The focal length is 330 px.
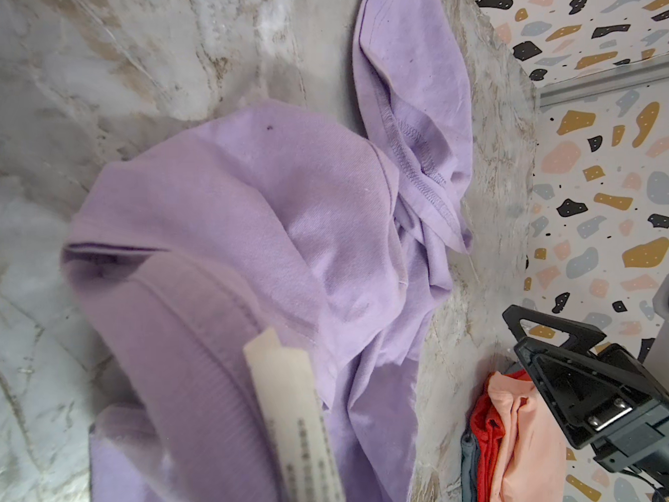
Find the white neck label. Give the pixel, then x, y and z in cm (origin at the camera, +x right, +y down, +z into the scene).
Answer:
(296, 424), at (-1.0, 3.9, 7.8)

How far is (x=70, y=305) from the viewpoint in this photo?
4.88 inches

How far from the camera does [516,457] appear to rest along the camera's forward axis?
491 mm

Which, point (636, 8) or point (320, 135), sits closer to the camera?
point (320, 135)

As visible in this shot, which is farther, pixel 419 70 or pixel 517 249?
pixel 517 249

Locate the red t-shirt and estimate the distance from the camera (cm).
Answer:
(483, 465), 48.3 cm

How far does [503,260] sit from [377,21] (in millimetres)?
430

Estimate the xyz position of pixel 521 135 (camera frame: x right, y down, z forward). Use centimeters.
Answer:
(30.0, -17.7, 61.5)

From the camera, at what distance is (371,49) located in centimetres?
26.6

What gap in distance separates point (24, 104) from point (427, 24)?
30.1 cm

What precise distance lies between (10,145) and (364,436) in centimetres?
26.4

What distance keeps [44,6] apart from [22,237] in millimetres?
83

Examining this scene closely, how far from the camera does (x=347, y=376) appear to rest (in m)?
0.27

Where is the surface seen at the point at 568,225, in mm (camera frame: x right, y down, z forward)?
(435, -44, 717)

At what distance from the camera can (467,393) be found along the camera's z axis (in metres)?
0.50

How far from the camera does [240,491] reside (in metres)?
0.07

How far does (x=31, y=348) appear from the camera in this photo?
11.3 cm

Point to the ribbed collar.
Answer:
(193, 388)

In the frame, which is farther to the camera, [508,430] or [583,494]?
[583,494]

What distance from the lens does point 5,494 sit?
10.8 centimetres
